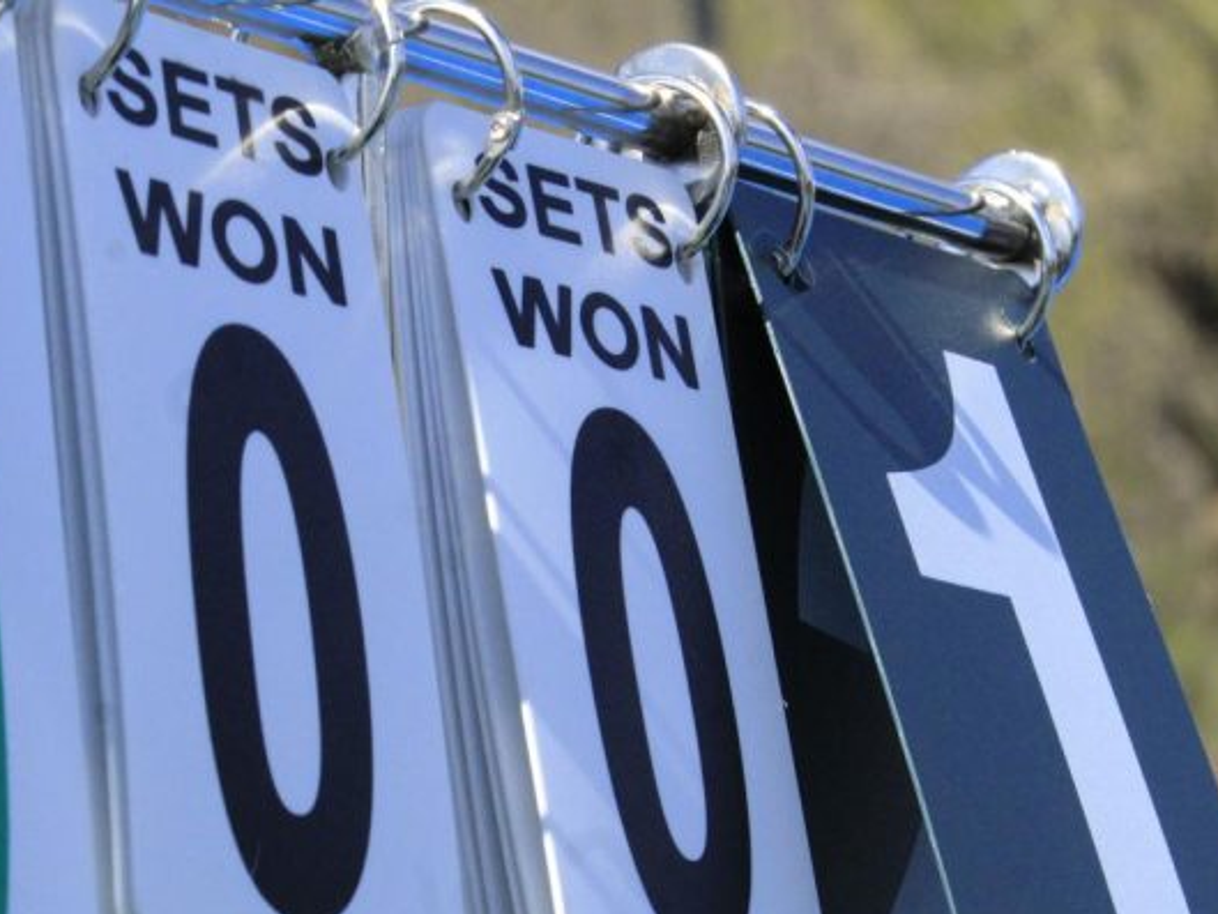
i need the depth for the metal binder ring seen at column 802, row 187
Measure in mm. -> It's 852 millimeters away.
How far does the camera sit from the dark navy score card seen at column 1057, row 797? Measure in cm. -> I'd estimate 83.7 centimeters.
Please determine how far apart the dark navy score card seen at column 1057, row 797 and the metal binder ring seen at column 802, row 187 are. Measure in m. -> Roughly 0.114 meters.
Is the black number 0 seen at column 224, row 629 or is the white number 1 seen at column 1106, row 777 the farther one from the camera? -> The white number 1 is the more distant one.
